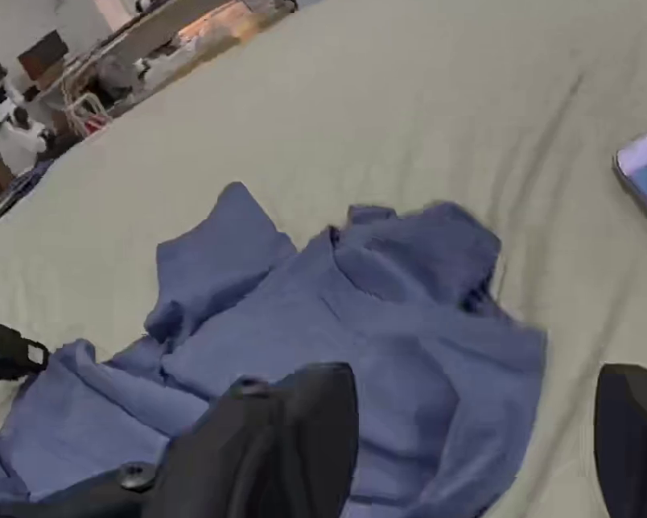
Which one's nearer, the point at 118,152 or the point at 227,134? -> point at 227,134
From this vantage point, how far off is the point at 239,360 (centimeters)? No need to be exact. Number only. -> 29
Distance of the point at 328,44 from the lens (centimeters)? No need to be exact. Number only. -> 66
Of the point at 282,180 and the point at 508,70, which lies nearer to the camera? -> point at 508,70
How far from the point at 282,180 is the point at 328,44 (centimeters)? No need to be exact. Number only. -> 34
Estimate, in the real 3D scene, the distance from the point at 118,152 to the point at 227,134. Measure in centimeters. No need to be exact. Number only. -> 40
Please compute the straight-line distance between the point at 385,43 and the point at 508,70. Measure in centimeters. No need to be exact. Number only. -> 23
